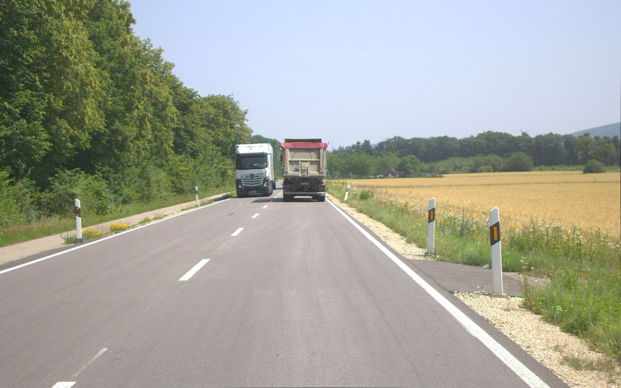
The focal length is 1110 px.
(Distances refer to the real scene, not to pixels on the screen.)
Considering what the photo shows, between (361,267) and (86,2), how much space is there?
33.0m

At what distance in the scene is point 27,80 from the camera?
44414 millimetres

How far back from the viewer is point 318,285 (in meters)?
15.1

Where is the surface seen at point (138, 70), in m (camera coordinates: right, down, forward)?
(-9.56, -6.69, 62.42)

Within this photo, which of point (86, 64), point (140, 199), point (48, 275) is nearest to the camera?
point (48, 275)

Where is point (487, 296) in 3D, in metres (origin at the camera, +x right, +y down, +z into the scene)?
(2.28, 1.35, 14.14)

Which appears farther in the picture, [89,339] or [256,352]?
[89,339]

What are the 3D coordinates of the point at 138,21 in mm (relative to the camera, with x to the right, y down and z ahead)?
(-10868, -10686, 70711)

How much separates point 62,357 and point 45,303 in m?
4.43

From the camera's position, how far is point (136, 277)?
16.8 m

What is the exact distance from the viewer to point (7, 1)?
1676 inches

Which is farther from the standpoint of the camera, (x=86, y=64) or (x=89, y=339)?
(x=86, y=64)

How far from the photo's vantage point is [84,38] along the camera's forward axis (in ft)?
154

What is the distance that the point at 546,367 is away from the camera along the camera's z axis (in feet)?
29.0

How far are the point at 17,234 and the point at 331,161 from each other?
1230 inches

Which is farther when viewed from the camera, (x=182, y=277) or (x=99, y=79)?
(x=99, y=79)

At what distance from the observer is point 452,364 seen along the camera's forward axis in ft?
29.2

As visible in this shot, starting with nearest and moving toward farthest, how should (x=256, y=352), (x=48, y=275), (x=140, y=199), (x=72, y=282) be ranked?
(x=256, y=352)
(x=72, y=282)
(x=48, y=275)
(x=140, y=199)

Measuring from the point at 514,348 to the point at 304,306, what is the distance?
3598 mm

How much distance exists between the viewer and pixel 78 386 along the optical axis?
7.93 m

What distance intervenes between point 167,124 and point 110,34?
1630cm

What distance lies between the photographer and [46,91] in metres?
44.6

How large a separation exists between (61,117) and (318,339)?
38516mm
